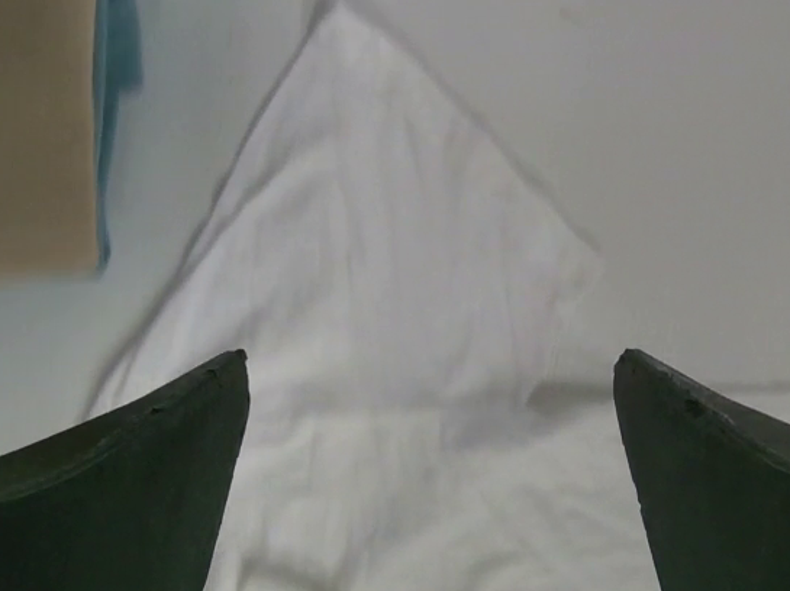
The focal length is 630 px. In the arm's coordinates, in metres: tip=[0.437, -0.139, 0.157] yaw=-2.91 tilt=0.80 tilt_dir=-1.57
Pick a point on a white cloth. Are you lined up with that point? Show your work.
White cloth: at (434, 512)
Going straight down, the gripper lands at: (363, 297)
Error right in the image ≈ 0.034 m
Error up in the image ≈ -0.110 m
Image right, in the arm's axes = (cos(yaw), sin(yaw)) = (cos(-2.91), sin(-2.91)) = (-0.973, -0.230)
Image up, in the arm's axes = (-sin(yaw), cos(yaw)) = (0.230, -0.973)
Move = error right × image right + error up × image up = 0.034 × (-0.973, -0.230) + (-0.110) × (0.230, -0.973) = (-0.058, 0.099) m
New position = tip + move = (0.437, -0.139) + (-0.058, 0.099) = (0.379, -0.040) m
Length of the move = √((-0.058)² + 0.099²) = 0.115 m
Lined up (within 0.02 m)? 0.115 ≥ 0.02, so no
